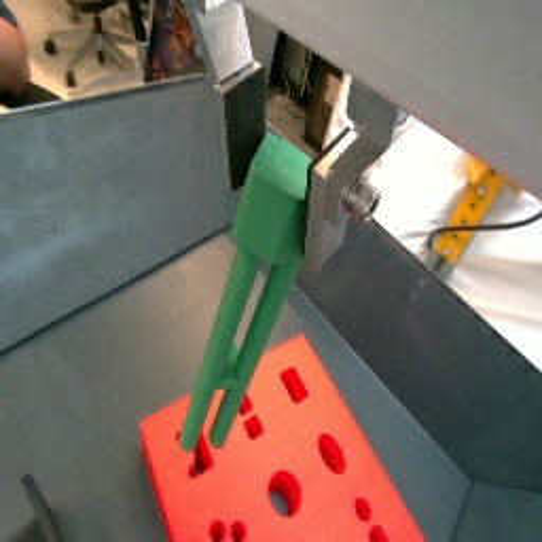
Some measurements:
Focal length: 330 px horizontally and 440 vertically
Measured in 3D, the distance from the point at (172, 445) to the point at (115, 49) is 104.3 inches.
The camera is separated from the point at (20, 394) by 15.3 inches.
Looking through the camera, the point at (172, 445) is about 13.7 inches away.
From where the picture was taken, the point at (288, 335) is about 20.7 inches away.
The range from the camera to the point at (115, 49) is 94.4 inches.
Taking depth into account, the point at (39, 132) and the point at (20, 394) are 10.2 inches apart.
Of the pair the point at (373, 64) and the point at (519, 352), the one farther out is the point at (519, 352).
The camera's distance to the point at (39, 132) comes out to 17.5 inches.
